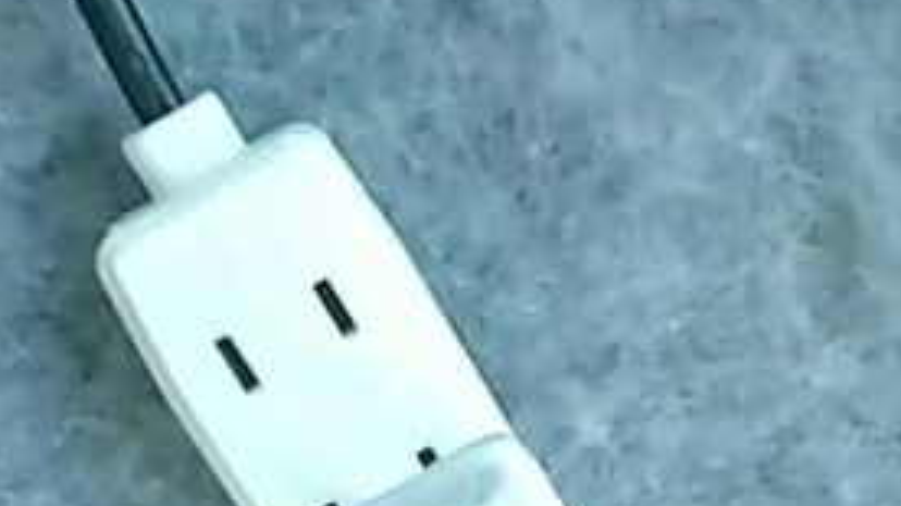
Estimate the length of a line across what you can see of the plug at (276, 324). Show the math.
Actual span ≈ 3.0 cm
Opposite edges: (168, 397), (401, 241)
Apparent span = √((401 - 168)² + (397 - 241)²) = 280 px
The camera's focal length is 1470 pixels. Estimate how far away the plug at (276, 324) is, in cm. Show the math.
Distance from the camera = focal length · actual span / apparent span = 1470 · 3.0 / 280 = 15.8 cm
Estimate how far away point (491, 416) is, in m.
0.16
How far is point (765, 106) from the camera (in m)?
0.17
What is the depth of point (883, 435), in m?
0.18
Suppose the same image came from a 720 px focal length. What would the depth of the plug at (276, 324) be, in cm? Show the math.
Distance from the camera = focal length · actual span / apparent span = 720 · 3.0 / 280 = 7.7 cm
